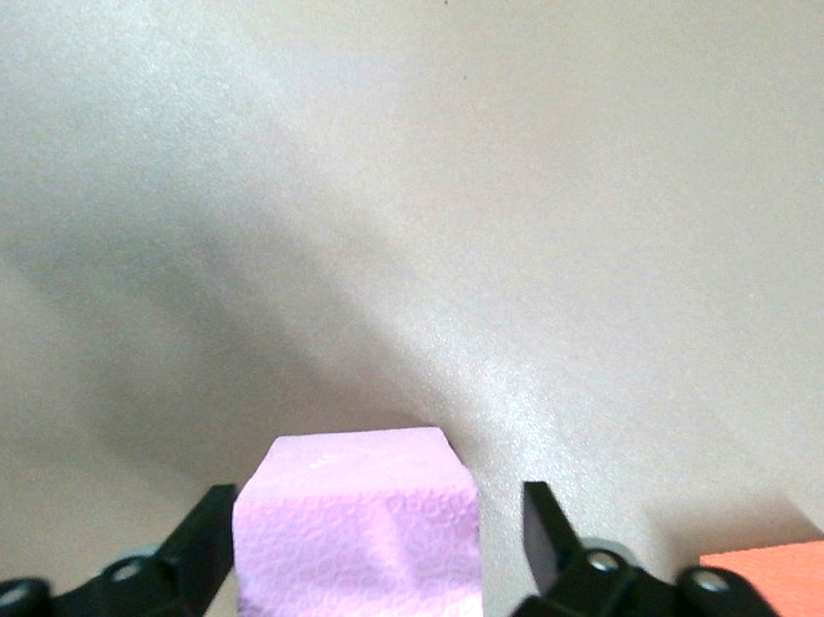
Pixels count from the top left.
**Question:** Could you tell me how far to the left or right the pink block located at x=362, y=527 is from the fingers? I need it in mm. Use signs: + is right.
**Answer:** -2

